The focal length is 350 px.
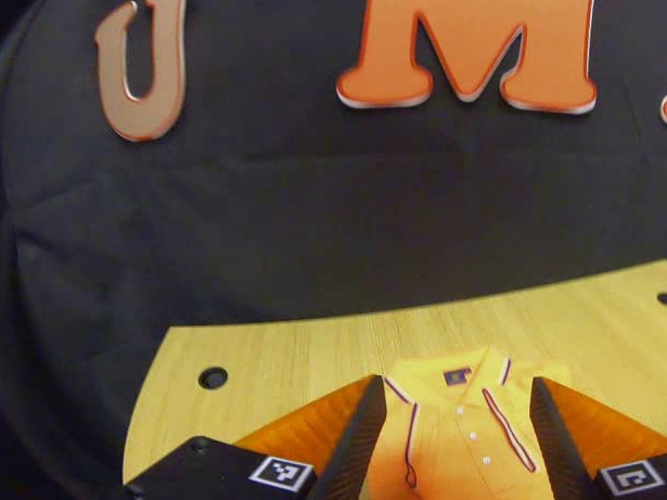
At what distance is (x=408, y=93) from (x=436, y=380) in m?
0.431

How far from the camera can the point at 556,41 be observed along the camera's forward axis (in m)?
0.310

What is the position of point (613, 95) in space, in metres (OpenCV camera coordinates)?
(0.393, -0.272, 0.342)

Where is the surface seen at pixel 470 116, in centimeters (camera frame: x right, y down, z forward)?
(16.7, -20.1, 39.7)

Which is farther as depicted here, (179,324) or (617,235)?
(179,324)

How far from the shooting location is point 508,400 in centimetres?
36.5

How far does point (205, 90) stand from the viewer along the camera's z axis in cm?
40.5

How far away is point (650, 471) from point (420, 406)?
1.267 feet

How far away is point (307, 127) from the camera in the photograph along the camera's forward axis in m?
0.426

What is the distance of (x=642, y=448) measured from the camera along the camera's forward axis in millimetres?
57

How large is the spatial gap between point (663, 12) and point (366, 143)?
0.557 meters

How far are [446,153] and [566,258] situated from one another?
1.085ft

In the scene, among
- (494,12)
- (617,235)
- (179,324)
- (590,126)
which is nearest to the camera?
(494,12)

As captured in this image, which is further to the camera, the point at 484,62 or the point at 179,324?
the point at 179,324

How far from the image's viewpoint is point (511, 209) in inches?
18.53

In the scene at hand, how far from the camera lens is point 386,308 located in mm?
603

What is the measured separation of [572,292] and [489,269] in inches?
7.41

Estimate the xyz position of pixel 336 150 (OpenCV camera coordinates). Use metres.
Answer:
(-0.002, -0.146, 0.440)

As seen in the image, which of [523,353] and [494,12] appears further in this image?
[523,353]

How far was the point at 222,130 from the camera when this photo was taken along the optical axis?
1.427 ft

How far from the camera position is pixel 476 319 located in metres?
0.547

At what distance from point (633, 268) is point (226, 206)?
0.800 metres

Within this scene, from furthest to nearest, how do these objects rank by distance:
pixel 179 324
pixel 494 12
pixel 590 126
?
pixel 179 324
pixel 590 126
pixel 494 12
